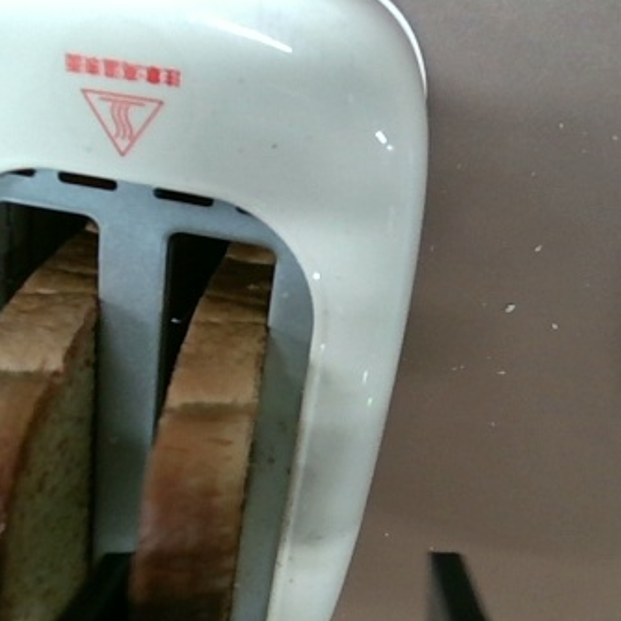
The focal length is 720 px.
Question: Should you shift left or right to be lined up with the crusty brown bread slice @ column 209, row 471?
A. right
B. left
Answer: B

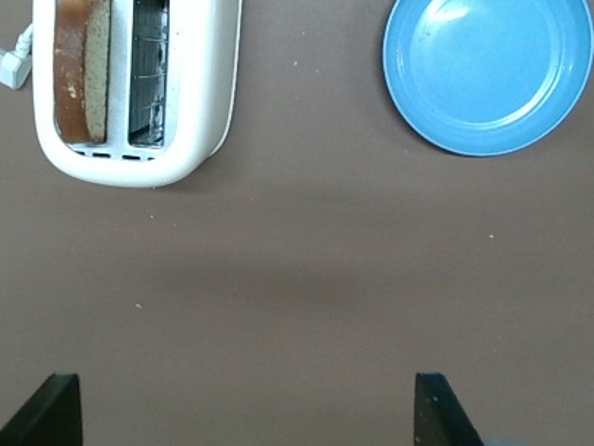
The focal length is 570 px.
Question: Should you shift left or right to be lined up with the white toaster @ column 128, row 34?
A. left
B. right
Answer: A

